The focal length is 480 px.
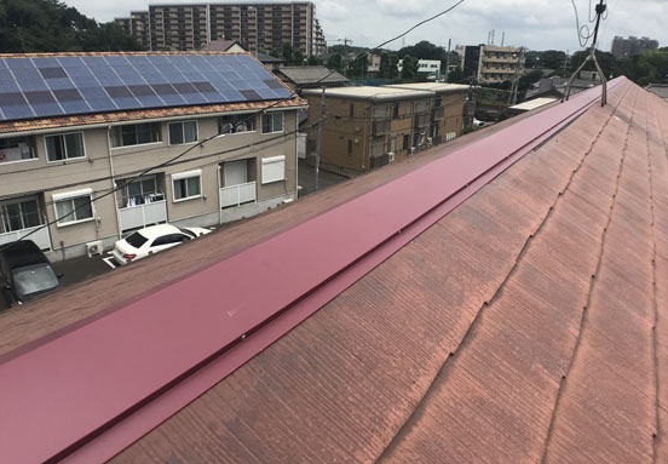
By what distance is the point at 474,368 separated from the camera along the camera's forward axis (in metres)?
1.56

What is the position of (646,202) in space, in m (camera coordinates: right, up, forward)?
(2.78, 0.26, 4.28)

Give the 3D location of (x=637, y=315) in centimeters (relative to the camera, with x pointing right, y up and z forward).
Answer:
(148, -41, 234)

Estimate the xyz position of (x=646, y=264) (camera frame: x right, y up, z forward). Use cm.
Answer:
(195, -20, 301)

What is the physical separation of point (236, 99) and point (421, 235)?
16858mm

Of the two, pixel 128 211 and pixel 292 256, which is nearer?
pixel 292 256

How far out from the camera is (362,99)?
2523 centimetres

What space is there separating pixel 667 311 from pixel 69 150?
612 inches

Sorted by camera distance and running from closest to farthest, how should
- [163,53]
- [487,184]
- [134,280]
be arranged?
[134,280] < [487,184] < [163,53]

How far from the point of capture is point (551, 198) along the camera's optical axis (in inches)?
135

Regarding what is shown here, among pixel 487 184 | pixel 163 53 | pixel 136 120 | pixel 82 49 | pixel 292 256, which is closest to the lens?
pixel 292 256

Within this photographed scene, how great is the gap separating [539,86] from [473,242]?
45.0 meters

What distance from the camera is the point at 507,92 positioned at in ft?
174

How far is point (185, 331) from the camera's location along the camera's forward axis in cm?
128

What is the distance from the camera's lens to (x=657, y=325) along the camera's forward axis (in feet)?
7.63

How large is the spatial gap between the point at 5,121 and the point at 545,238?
48.3ft

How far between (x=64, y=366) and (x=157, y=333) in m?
0.23

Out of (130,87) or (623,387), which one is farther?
(130,87)

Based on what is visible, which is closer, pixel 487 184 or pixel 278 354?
pixel 278 354

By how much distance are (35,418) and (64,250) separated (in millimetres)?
15807

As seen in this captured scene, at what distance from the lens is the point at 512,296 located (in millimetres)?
2075

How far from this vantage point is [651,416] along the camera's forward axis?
1657mm

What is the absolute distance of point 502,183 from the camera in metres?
3.33
